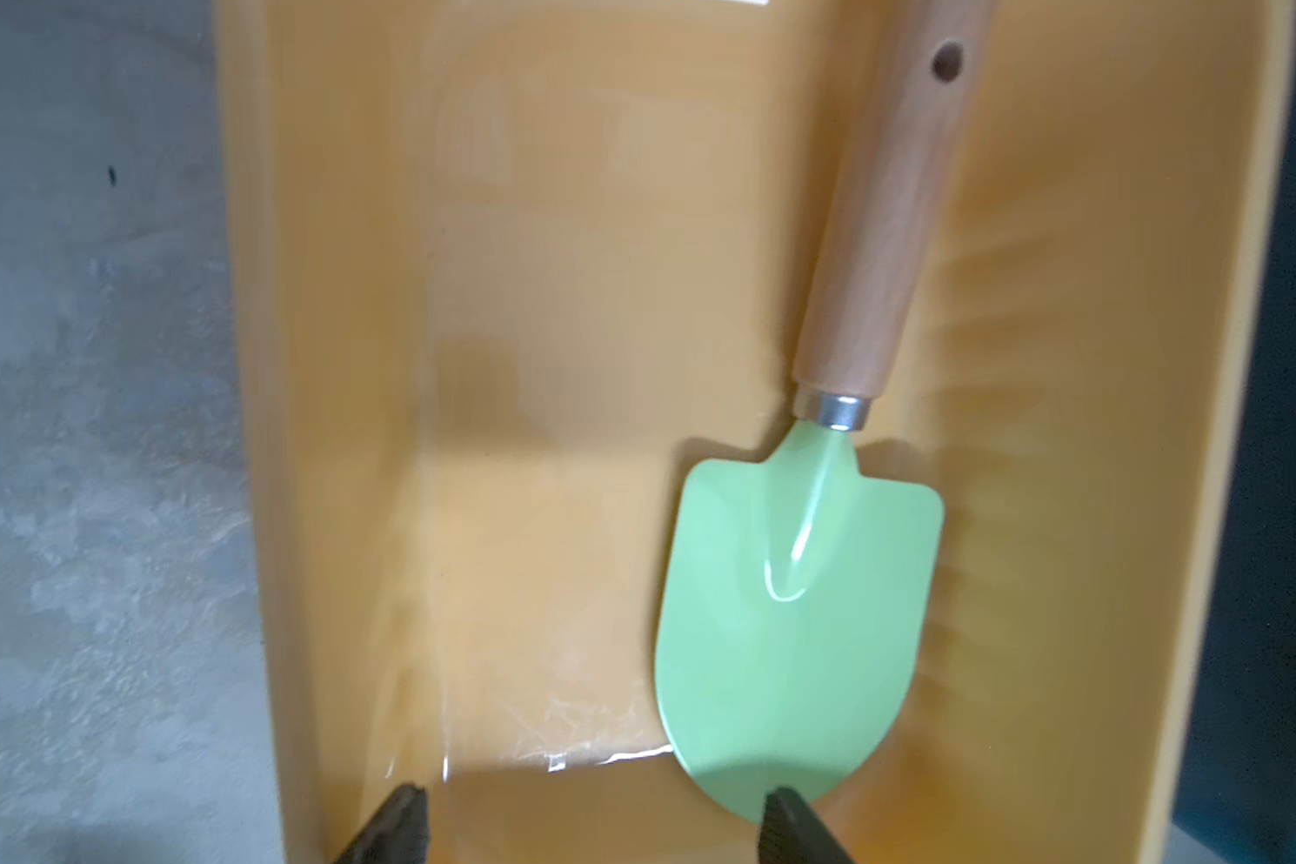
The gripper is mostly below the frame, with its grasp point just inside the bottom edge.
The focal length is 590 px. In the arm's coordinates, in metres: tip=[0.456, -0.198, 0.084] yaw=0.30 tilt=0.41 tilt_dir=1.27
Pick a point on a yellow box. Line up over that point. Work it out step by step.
Yellow box: pixel (533, 164)
Spot straight below the gripper: (561, 673)
Offset right in the image ≈ -0.006 m
Offset up in the image ≈ 0.112 m
Image right, in the arm's axes = (cos(yaw), sin(yaw)) = (cos(0.30), sin(0.30)) = (0.955, 0.296)
Image up, in the arm's axes = (-sin(yaw), cos(yaw)) = (-0.296, 0.955)
Move = offset right · image right + offset up · image up = -0.006 · (0.955, 0.296) + 0.112 · (-0.296, 0.955) = (-0.039, 0.105) m
Target = tip + move = (0.456, -0.198) + (-0.039, 0.105) = (0.417, -0.093) m
Length of the move = √((-0.039)² + 0.105²) = 0.112 m
Lined up before moving (within 0.02 m)? 0.112 ≥ 0.02, so no
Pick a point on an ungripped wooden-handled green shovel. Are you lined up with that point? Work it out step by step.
Ungripped wooden-handled green shovel: pixel (805, 545)
Spot straight below the gripper: (561, 673)
Offset right in the image ≈ 0.062 m
Offset up in the image ≈ 0.029 m
Image right, in the arm's axes = (cos(yaw), sin(yaw)) = (cos(0.30), sin(0.30)) = (0.955, 0.296)
Image up, in the arm's axes = (-sin(yaw), cos(yaw)) = (-0.296, 0.955)
Move = offset right · image right + offset up · image up = 0.062 · (0.955, 0.296) + 0.029 · (-0.296, 0.955) = (0.051, 0.046) m
Target = tip + move = (0.456, -0.198) + (0.051, 0.046) = (0.507, -0.152) m
Length of the move = √(0.051² + 0.046²) = 0.069 m
Lined up (within 0.02 m)? 0.069 ≥ 0.02, so no
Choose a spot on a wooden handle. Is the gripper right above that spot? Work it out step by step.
Wooden handle: pixel (898, 157)
Spot straight below the gripper: (561, 673)
Offset right in the image ≈ 0.069 m
Offset up in the image ≈ 0.112 m
Image right, in the arm's axes = (cos(yaw), sin(yaw)) = (cos(0.30), sin(0.30)) = (0.955, 0.296)
Image up, in the arm's axes = (-sin(yaw), cos(yaw)) = (-0.296, 0.955)
Move = offset right · image right + offset up · image up = 0.069 · (0.955, 0.296) + 0.112 · (-0.296, 0.955) = (0.033, 0.127) m
Target = tip + move = (0.456, -0.198) + (0.033, 0.127) = (0.489, -0.071) m
Length of the move = √(0.033² + 0.127²) = 0.131 m
Lined up (within 0.02 m)? 0.131 ≥ 0.02, so no
